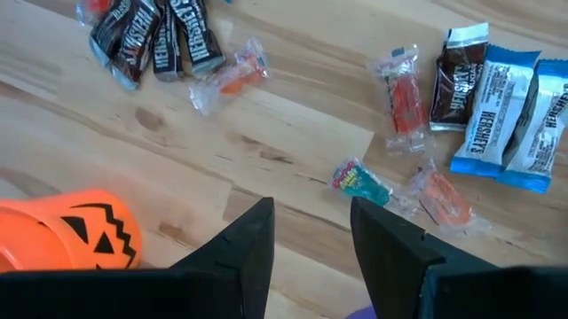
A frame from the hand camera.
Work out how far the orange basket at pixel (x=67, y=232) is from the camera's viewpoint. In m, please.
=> Approx. 0.23 m.
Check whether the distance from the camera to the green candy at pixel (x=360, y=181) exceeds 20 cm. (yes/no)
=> Yes.
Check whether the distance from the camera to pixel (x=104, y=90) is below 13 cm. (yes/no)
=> No.
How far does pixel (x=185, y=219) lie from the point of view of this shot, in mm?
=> Approx. 296 mm.
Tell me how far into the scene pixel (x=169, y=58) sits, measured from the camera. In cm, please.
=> Approx. 25 cm.
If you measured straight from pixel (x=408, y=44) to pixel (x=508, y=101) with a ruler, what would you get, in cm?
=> Approx. 8 cm.
